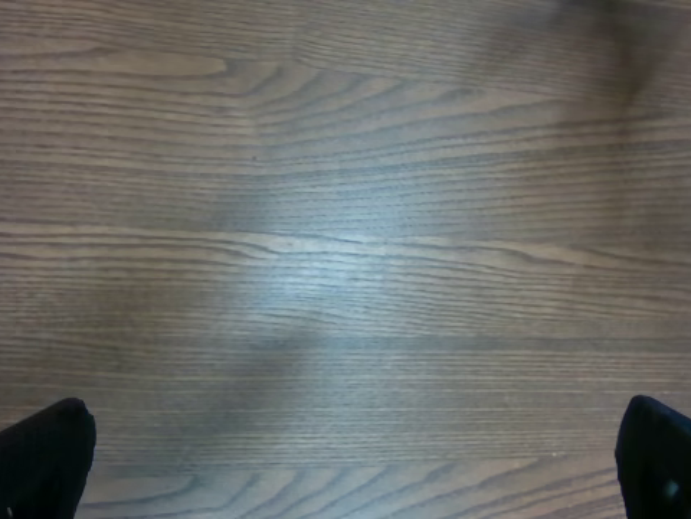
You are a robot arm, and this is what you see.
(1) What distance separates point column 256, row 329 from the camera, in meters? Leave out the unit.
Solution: 0.320
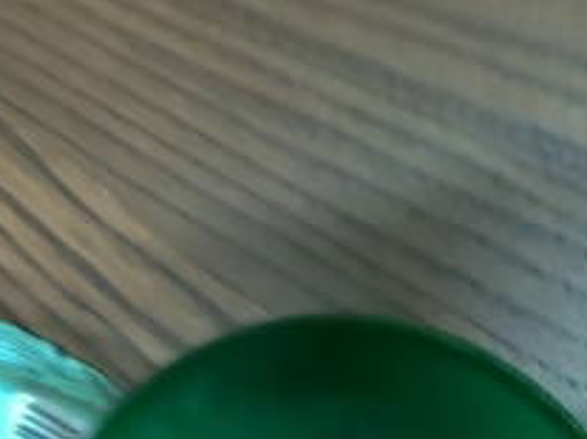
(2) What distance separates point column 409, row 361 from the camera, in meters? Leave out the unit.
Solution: 0.093
